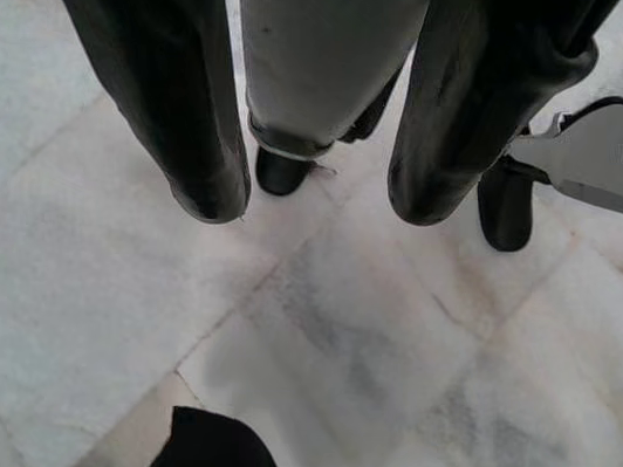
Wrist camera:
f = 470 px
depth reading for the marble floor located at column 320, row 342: 60.2cm
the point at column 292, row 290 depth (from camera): 60.2cm
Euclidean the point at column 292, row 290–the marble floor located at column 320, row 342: 7.6cm
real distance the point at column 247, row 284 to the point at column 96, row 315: 19.2cm
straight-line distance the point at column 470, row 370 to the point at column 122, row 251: 47.8cm
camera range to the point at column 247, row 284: 59.8cm
